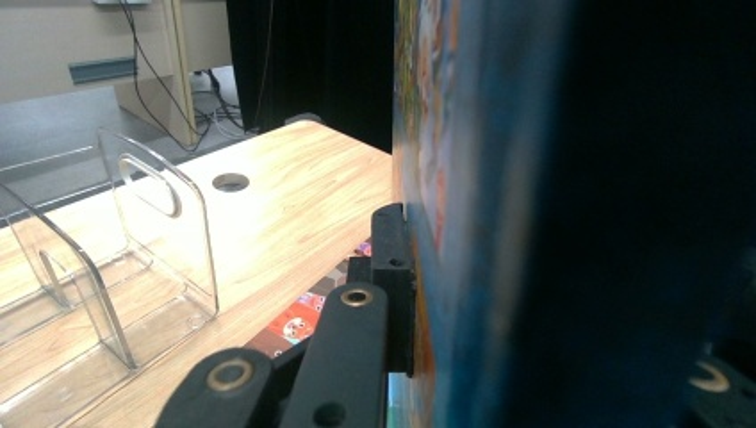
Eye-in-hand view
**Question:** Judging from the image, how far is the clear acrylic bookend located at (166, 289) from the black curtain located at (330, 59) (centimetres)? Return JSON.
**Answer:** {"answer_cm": 145.1}

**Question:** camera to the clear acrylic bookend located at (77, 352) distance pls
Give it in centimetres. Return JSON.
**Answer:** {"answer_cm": 31.5}

